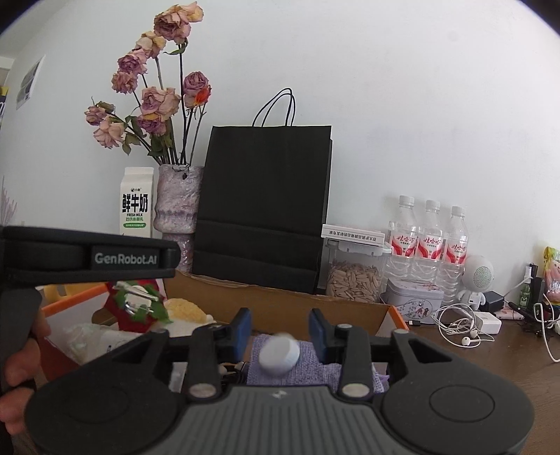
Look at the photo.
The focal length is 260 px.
the spot at column 321, row 372 compared to the spot at column 491, row 151, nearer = the spot at column 321, row 372
closer to viewer the spot at column 131, row 175 vs the spot at column 215, row 68 = the spot at column 131, row 175
Euclidean distance the spot at column 378, row 264 to the spot at column 321, row 372 = 32cm
the spot at column 378, row 264 or the spot at column 295, row 82 in front = the spot at column 378, row 264
